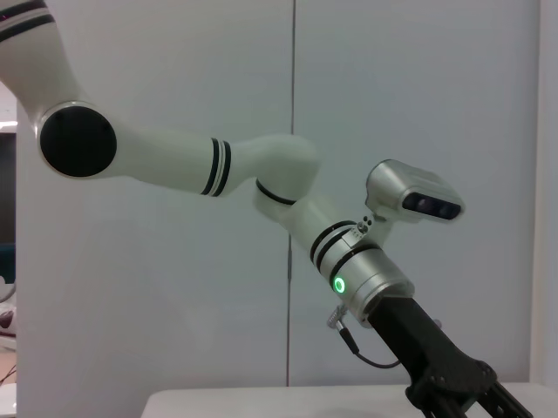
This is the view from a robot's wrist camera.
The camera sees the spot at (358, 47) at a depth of 30.4 inches.
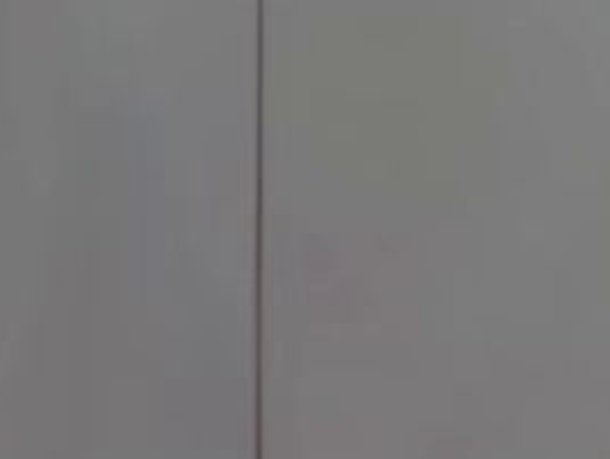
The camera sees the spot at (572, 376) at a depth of 20.2 inches.
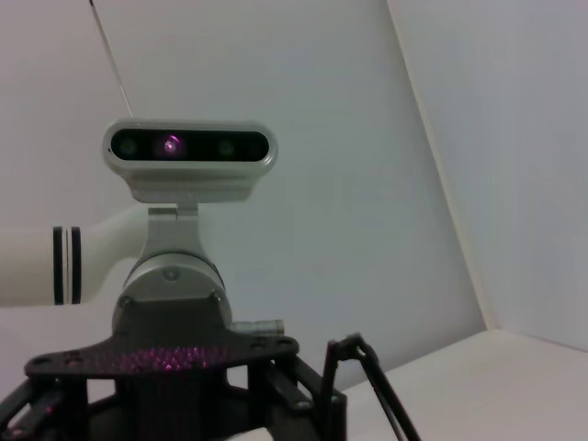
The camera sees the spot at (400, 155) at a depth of 30.7 inches.
